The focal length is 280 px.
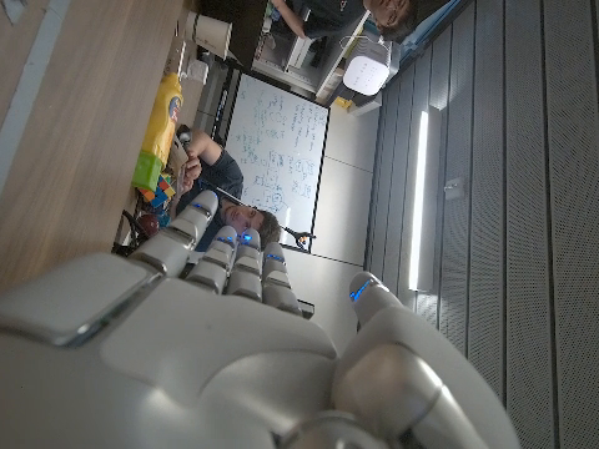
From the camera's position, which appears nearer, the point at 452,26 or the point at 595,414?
the point at 595,414

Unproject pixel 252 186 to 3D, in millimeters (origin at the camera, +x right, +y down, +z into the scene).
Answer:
(-348, -258, 2050)

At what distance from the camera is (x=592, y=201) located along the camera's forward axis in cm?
114.0

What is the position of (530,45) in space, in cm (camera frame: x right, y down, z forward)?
(127.8, -91.3, 155.3)

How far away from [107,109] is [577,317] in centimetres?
159.9

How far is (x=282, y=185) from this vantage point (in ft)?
7.016

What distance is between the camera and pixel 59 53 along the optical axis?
0.684 feet

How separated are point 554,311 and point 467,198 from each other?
2.386 feet

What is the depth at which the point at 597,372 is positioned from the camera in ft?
3.297

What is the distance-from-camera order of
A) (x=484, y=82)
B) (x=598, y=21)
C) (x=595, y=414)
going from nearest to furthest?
(x=595, y=414) → (x=598, y=21) → (x=484, y=82)

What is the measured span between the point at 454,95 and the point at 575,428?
1.839 meters

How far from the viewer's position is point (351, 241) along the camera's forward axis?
2.572 metres

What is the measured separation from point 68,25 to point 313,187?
2053 millimetres

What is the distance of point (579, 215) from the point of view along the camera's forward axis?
116.5cm

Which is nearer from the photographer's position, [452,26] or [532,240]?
[532,240]

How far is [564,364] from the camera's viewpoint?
1096mm

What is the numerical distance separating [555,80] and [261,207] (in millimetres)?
1768

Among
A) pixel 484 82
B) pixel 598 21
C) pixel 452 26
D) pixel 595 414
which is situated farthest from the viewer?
pixel 452 26

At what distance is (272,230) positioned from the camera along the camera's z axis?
1.377 m

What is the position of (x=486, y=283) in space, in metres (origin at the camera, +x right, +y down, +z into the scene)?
(0.996, 0.294, 1.473)

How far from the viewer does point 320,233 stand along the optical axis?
246.6 cm

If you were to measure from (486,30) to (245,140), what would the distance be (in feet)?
5.826

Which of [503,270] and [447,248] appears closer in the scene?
[503,270]
